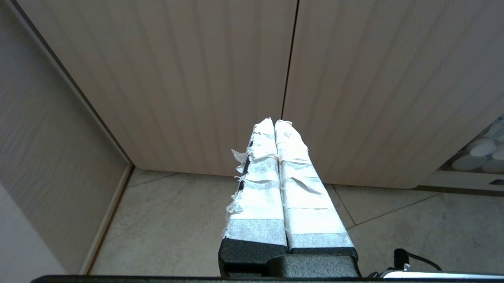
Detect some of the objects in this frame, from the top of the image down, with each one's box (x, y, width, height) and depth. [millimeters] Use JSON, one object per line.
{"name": "wooden cabinet", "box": [19, 0, 485, 188], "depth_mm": 475}
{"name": "wooden cabinet", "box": [0, 1, 131, 282], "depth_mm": 576}
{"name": "white cylindrical roll", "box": [467, 138, 29, 18], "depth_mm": 682}
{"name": "white cylindrical roll", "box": [452, 152, 35, 19], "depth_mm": 739}

